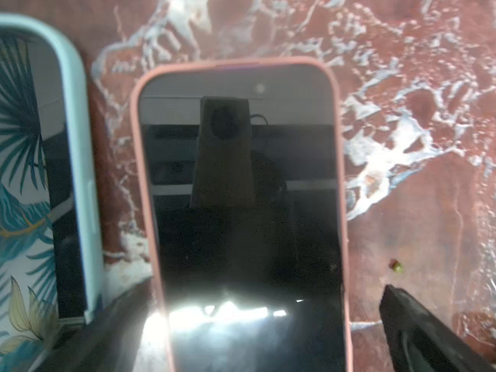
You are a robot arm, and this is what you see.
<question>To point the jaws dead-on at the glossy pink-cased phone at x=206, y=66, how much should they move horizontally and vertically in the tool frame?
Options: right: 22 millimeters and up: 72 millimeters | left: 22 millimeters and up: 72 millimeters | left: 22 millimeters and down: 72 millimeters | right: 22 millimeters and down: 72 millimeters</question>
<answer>left: 22 millimeters and up: 72 millimeters</answer>
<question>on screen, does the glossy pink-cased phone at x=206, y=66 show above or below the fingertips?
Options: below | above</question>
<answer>above</answer>
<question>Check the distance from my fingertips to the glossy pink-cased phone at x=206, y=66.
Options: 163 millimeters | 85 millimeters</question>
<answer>85 millimeters</answer>
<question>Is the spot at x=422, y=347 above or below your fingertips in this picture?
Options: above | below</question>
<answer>below</answer>
